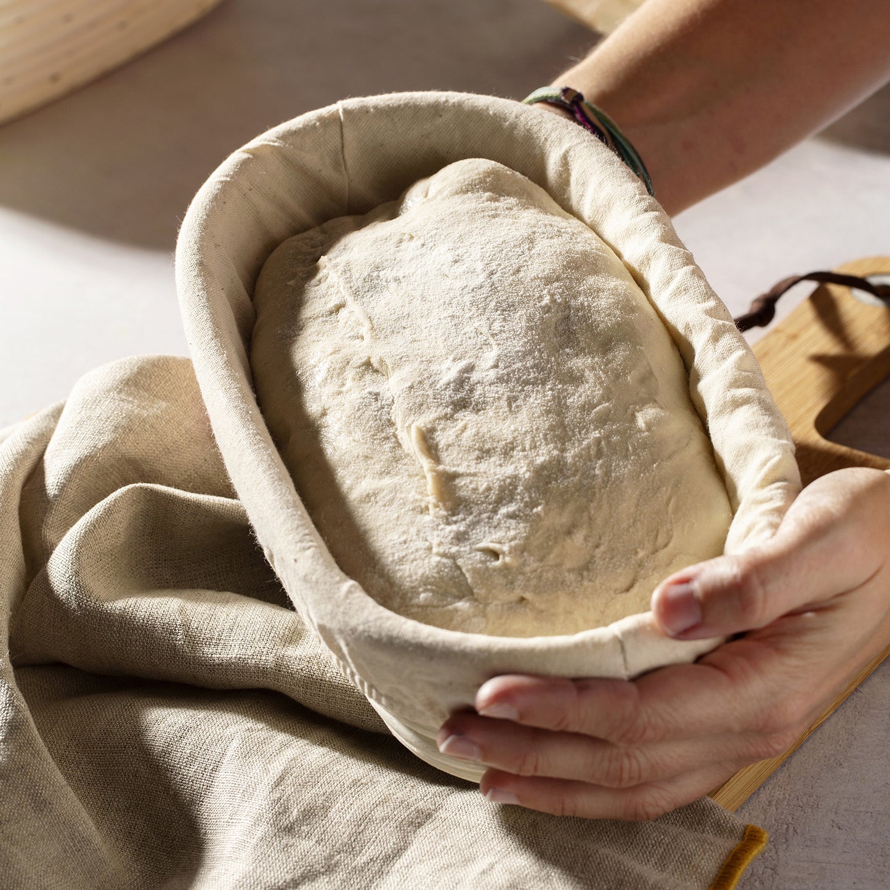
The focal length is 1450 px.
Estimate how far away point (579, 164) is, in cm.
49.5
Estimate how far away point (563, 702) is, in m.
0.369
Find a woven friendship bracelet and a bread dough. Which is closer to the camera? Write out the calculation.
Woven friendship bracelet: at (594, 125), depth ≈ 58.6 cm
Bread dough: at (485, 411), depth ≈ 42.2 cm
Depths: 42.2 < 58.6
Closer: bread dough
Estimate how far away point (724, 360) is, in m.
0.429
